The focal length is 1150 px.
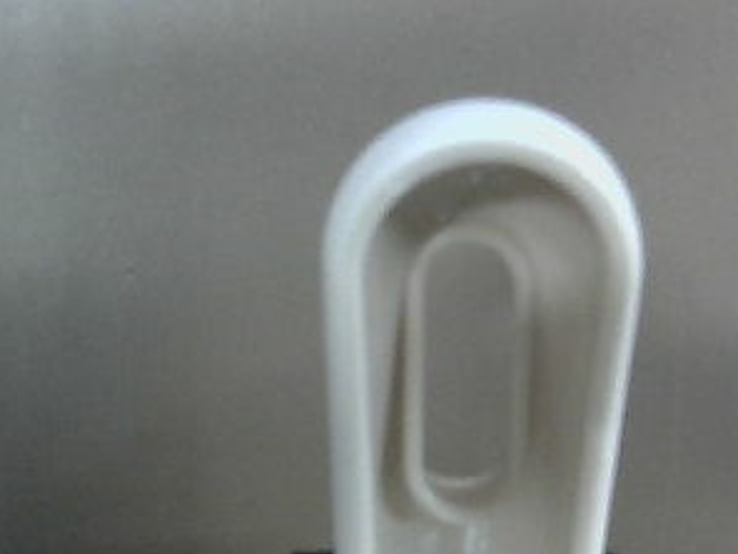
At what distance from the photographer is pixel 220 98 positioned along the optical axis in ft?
0.659

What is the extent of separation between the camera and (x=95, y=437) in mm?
203

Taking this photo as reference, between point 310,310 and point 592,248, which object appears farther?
point 310,310

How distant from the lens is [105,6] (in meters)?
0.200

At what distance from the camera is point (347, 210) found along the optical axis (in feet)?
0.387

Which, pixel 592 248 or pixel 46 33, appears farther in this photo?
pixel 46 33

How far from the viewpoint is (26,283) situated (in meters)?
0.202

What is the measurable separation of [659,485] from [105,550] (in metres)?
0.100

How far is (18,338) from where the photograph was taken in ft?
0.663

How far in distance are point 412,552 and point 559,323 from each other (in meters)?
0.034

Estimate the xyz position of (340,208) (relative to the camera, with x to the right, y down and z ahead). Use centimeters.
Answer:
(-0.3, -0.7, 11.8)

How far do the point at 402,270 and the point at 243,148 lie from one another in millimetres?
83

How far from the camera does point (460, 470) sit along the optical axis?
0.205 meters

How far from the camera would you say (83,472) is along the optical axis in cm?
20.4

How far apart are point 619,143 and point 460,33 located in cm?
3.4

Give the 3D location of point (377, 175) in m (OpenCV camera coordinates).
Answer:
(0.001, -0.010, 0.117)

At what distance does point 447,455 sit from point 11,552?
80 mm

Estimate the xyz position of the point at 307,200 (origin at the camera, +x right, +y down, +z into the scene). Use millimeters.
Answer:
(-11, -13, 202)

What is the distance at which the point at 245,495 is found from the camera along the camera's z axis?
0.671 ft

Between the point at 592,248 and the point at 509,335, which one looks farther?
the point at 509,335

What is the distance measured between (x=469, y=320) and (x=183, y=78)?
65mm
